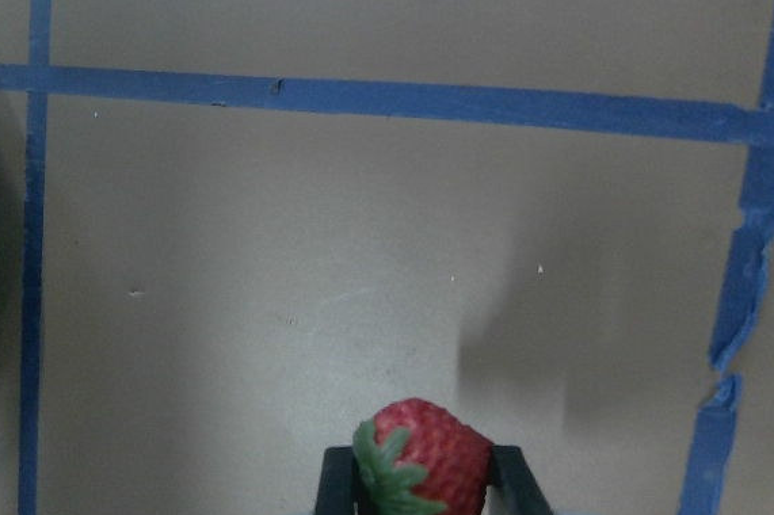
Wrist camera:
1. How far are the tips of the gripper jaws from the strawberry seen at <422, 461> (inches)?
~0.9 in
